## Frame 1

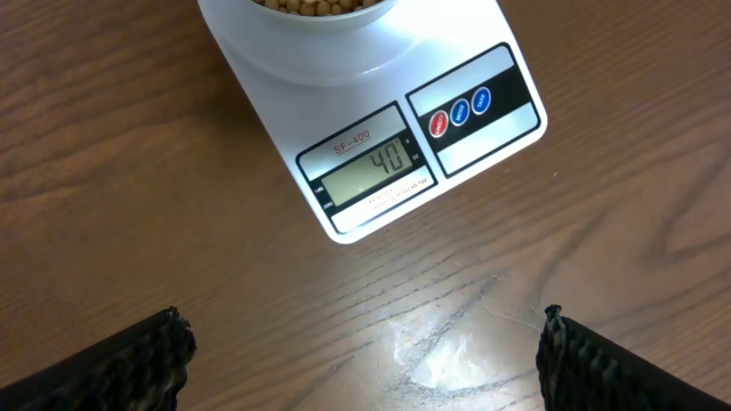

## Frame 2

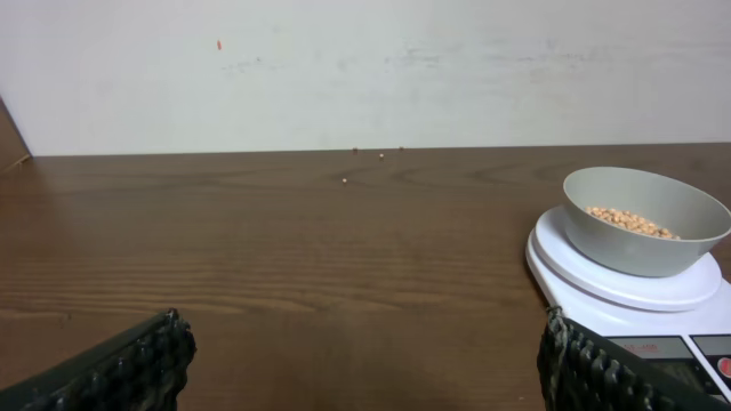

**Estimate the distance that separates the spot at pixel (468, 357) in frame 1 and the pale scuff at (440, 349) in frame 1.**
Estimated: 20 mm.

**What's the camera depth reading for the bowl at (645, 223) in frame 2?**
Looks like 339 mm.

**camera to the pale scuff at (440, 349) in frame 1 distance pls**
It's 246 mm away.

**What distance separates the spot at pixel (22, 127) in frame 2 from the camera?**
Approximately 591 mm.

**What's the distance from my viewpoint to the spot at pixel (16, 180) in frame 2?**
536 mm from the camera.

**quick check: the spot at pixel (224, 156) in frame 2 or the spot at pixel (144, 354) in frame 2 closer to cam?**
The spot at pixel (144, 354) in frame 2 is in front.

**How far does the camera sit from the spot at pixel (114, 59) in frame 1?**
The spot at pixel (114, 59) in frame 1 sits about 227 mm away.

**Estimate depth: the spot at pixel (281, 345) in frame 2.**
Roughly 288 mm.

